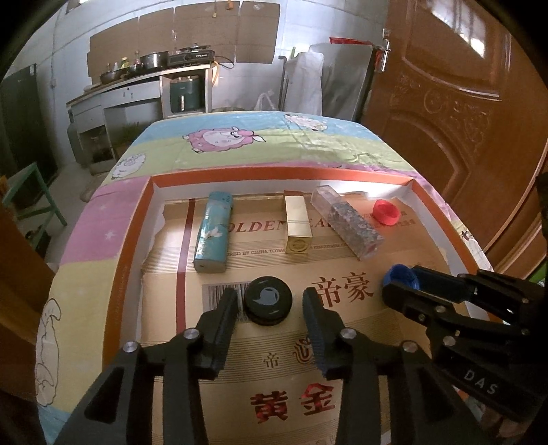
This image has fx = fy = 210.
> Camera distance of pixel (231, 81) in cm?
142.5
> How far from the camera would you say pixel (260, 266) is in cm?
14.8
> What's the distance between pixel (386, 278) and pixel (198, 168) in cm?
23.3
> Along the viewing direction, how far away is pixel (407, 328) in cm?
12.3
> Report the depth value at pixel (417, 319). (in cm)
9.8
